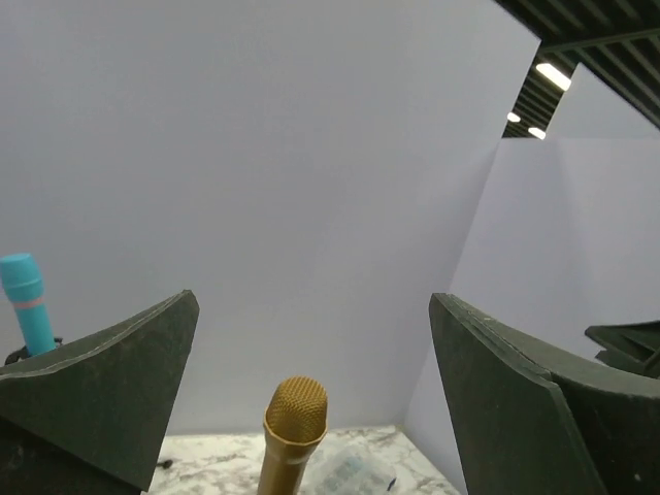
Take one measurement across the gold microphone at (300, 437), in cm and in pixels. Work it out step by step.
Physical size ≈ 4.1 cm
Endpoints: (265, 434), (320, 439)
Size in the image = √((320 - 265)² + (439 - 434)²) = 55 px
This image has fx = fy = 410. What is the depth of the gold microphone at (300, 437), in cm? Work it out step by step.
Depth = focal length · physical size / size in the image = 410 · 4.1 / 55 = 30.6 cm
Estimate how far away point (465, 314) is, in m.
0.12
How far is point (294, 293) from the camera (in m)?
0.99
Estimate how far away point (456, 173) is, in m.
1.11
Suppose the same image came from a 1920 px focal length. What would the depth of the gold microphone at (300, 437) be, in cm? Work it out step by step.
Depth = focal length · physical size / size in the image = 1920 · 4.1 / 55 = 143.1 cm
